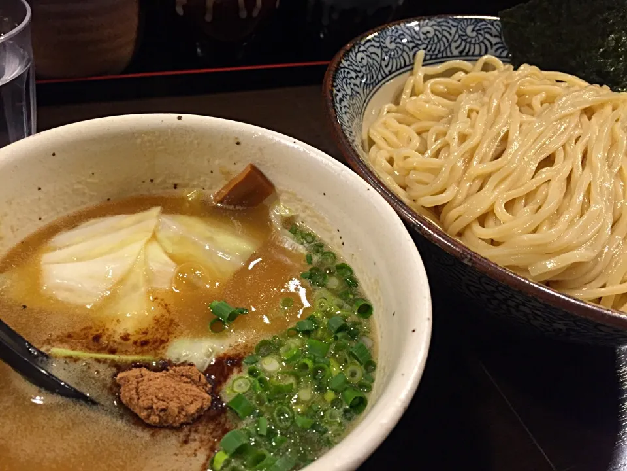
- far object the surface at <298, 196> vs the surface at <411, 357>: the surface at <298, 196>
- the boiled cabbage leaf at <137, 258> observed depth: 27.7 cm
- Distance (the boiled cabbage leaf at <137, 258>, the surface at <298, 196>): 6.1 cm
- the chopped green onion at <226, 311> distance from viewpoint: 26.7 cm
- closer one (the surface at <214, 187>, the surface at <228, 337>): the surface at <228, 337>
- Euclidean distance the surface at <214, 187> to the chopped green onion at <226, 311>: 5.7 cm
- spatial distance the surface at <228, 337> to the surface at <411, 357>: 6.7 cm
